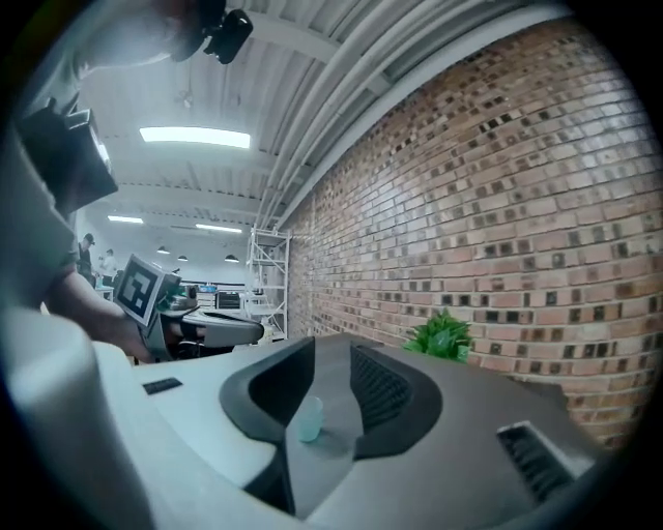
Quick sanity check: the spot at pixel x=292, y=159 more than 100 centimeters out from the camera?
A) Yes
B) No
A
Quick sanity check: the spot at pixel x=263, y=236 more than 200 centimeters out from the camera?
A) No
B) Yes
B
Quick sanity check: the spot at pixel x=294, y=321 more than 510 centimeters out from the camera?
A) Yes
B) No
B
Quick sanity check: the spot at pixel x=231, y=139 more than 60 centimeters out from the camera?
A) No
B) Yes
B
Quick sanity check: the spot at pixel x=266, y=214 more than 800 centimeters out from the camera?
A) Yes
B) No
B
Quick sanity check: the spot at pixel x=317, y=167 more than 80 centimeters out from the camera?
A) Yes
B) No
A
